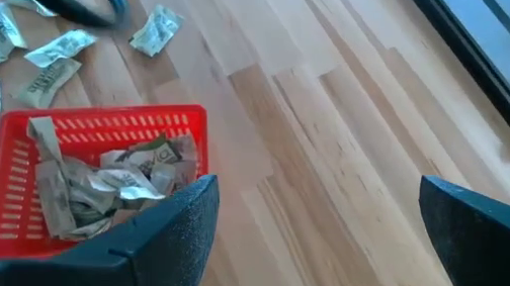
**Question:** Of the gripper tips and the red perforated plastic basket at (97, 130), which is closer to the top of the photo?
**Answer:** The red perforated plastic basket at (97, 130).

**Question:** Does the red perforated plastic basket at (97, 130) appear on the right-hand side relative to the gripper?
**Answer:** Nope.

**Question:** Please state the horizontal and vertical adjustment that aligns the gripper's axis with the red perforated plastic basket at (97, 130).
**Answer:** 18.1 cm left / 4.4 cm down.

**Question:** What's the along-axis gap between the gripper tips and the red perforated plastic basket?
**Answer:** 17.1 cm.

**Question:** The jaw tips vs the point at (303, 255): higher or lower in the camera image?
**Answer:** Higher.

